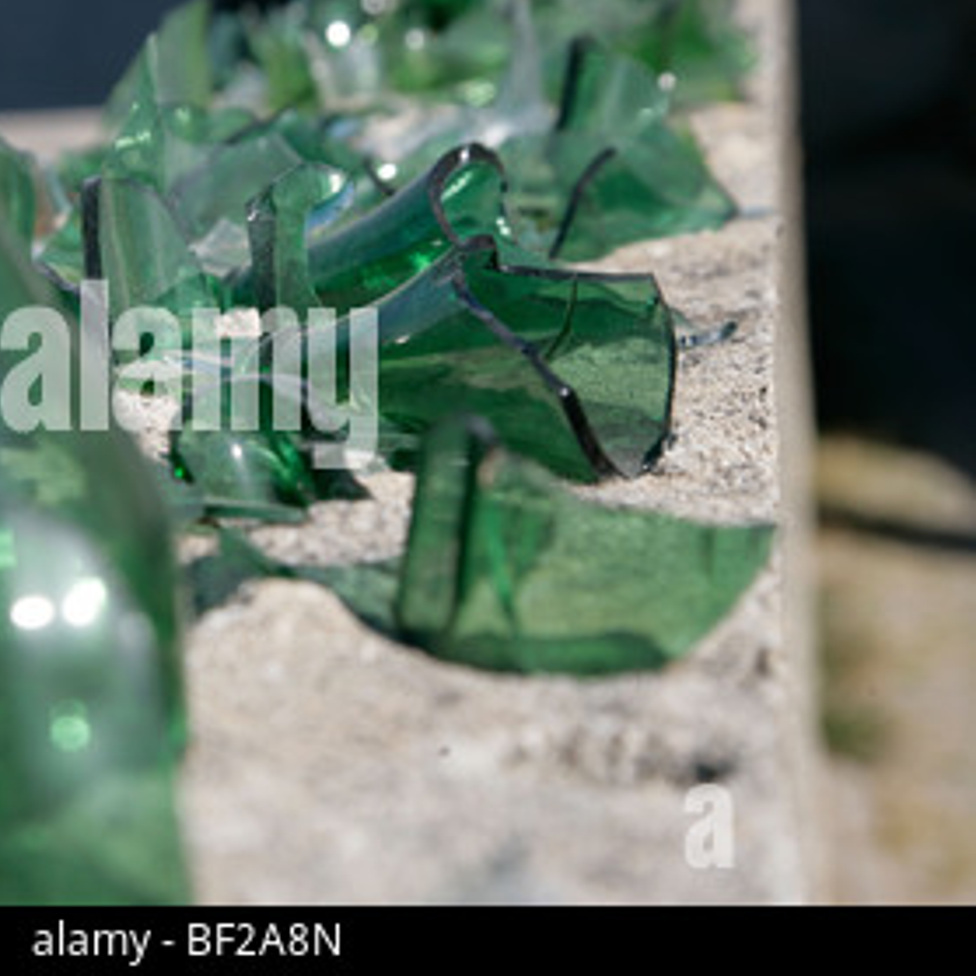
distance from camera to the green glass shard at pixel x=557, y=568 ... 488 millimetres.
